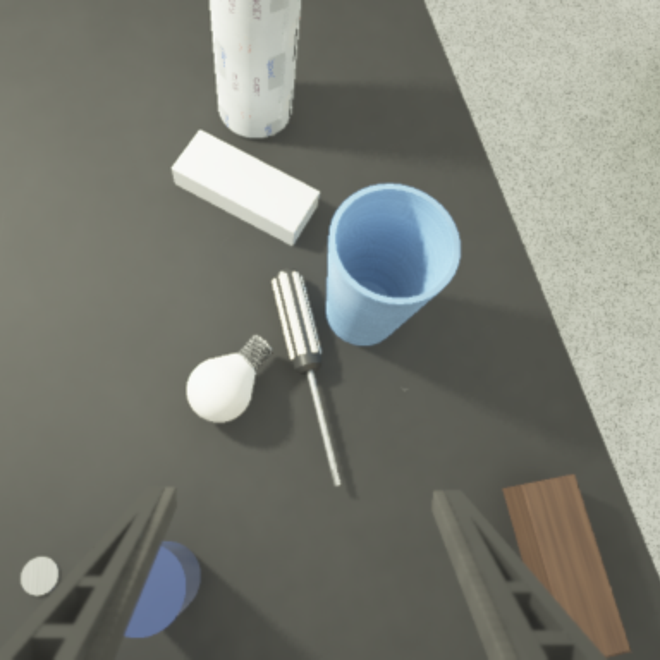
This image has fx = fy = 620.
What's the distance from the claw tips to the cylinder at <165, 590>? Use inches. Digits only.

7.8

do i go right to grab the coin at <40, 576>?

No.

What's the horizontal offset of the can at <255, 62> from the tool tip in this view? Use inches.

1.2 to the left

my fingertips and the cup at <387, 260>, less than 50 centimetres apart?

Yes.

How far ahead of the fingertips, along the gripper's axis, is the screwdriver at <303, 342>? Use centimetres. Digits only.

27.1

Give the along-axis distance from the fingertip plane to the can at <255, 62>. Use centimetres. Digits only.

30.1

